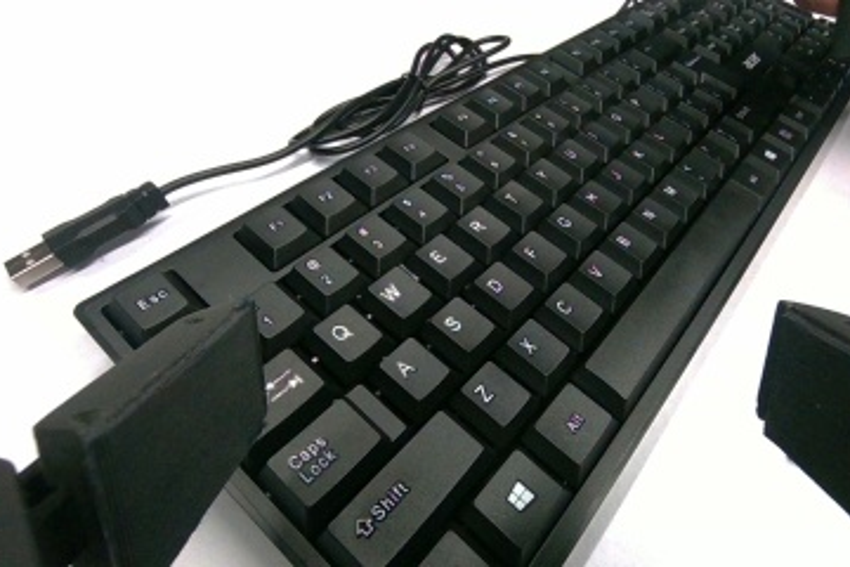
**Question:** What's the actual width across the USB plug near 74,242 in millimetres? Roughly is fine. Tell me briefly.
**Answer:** 12 millimeters

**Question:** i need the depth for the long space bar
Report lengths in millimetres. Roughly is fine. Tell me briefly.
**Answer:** Roughly 141 millimeters.

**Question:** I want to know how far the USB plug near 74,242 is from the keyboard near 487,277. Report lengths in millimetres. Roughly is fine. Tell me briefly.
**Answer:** Roughly 123 millimeters.

